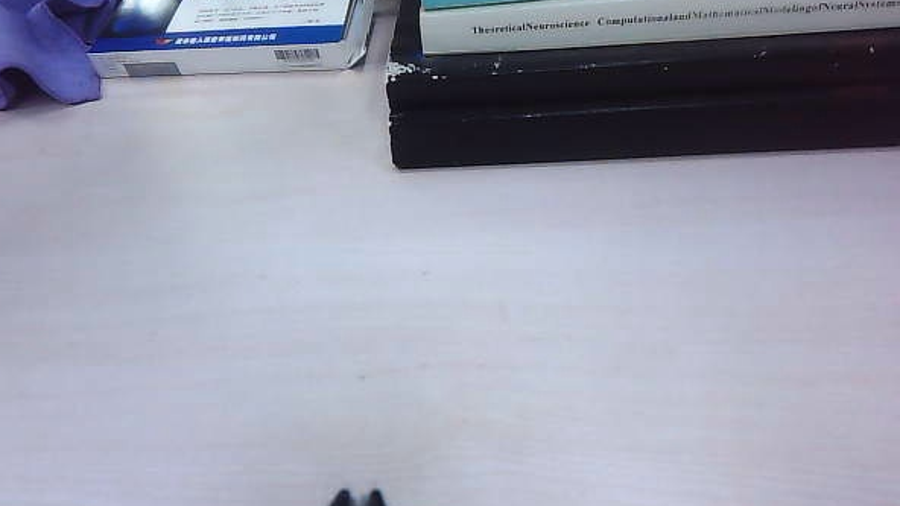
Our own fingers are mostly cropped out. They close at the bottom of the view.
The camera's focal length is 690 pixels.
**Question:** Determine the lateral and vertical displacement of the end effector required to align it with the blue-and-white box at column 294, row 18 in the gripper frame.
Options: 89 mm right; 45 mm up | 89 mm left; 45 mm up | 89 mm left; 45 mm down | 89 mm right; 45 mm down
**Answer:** 89 mm left; 45 mm down

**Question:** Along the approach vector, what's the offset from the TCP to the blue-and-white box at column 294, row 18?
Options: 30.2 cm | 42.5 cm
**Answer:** 42.5 cm

